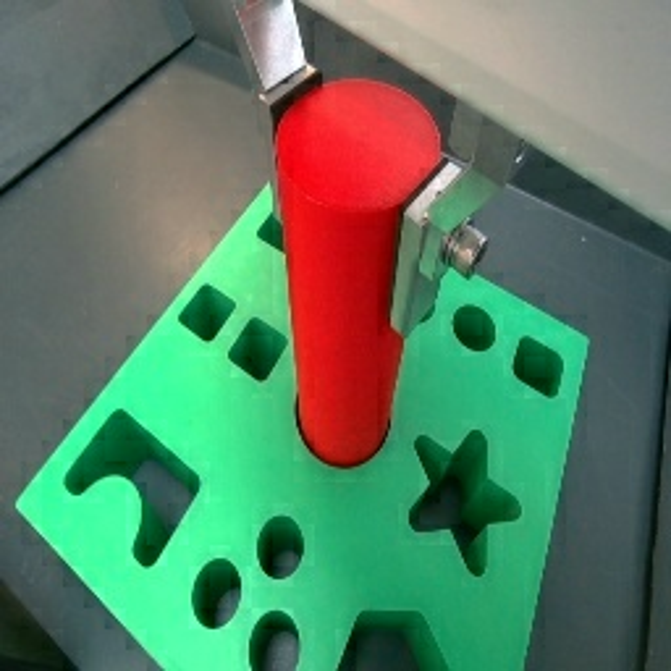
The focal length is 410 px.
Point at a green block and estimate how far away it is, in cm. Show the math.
Position in the image: (200, 562)
Endpoints: (110, 385), (543, 564)
Apparent size = sqrt((543 - 110)^2 + (564 - 385)^2) = 469 px
Physical size ≈ 23.3 cm
Depth = focal length * physical size / apparent size = 410 * 23.3 / 469 = 20.4 cm
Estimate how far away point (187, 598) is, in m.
0.180
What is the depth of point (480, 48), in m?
0.069
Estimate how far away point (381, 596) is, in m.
0.183
